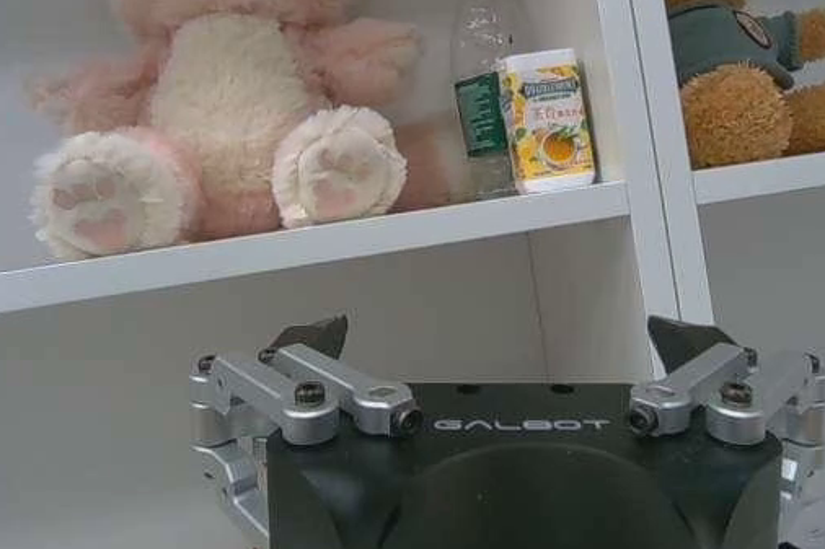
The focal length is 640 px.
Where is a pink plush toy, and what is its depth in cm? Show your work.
Pixel: (238, 127)
Edges: (66, 77), (410, 26)
Span in the image = sqrt((410 - 66)**2 + (77 - 26)**2) = 348 px
Real span ~ 22.1 cm
Depth = focal length * real span / span in the image = 640 * 22.1 / 348 = 40.6 cm
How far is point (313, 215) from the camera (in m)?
0.334
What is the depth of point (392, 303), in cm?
54.6
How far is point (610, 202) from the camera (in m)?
0.331
